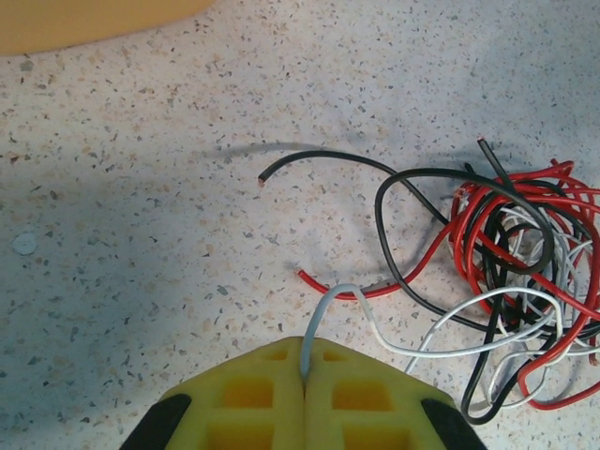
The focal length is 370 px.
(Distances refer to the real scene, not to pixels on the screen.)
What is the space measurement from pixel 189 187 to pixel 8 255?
2.67 inches

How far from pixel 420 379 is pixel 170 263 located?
5.07 inches

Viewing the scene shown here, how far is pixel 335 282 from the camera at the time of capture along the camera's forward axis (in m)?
0.17

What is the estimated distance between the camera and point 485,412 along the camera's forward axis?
0.18 m

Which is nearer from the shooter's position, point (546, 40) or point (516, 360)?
point (516, 360)

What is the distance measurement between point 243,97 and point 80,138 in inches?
2.88

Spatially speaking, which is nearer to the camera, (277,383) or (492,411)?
(277,383)

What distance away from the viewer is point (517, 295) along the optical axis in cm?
19.3

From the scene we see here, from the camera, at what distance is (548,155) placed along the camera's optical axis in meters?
0.26

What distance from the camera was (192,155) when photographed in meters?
0.16

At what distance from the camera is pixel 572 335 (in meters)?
0.17

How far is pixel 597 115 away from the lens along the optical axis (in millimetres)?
293

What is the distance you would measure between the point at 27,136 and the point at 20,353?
0.260ft

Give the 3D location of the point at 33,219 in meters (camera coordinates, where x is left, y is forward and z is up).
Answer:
(0.097, 0.132, 0.002)

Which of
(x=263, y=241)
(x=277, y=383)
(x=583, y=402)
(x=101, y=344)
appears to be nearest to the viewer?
(x=277, y=383)

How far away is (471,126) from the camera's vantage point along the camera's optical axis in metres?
0.23

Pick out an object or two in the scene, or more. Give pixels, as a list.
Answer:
- whitish wire (339, 287)

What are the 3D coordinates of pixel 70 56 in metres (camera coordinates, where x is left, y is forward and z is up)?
(0.095, 0.150, 0.070)
